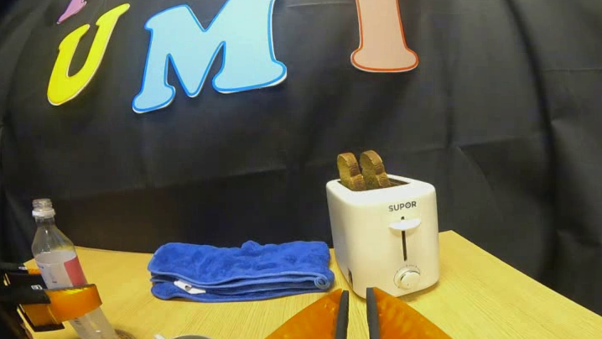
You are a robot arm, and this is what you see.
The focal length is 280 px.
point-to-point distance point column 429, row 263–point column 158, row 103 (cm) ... 57.1
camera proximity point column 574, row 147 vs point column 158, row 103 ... point column 574, row 147
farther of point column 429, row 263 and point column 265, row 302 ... point column 265, row 302
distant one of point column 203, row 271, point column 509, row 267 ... point column 203, row 271
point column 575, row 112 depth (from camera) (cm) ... 28.8
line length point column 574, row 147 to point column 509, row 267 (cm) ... 29.7
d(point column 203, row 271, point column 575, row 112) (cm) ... 73.7
